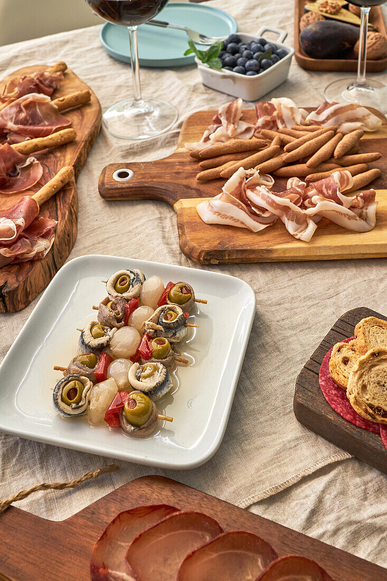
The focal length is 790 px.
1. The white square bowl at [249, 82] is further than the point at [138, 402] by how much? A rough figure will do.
12 in.
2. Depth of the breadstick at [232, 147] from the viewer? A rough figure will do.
34 in.
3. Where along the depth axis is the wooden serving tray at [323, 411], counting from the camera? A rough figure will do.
24 in.
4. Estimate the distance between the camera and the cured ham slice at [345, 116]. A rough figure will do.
34 in.
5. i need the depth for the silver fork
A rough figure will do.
40 in.
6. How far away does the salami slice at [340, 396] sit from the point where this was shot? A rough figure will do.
25 in.
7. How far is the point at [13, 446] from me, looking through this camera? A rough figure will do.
25 in.
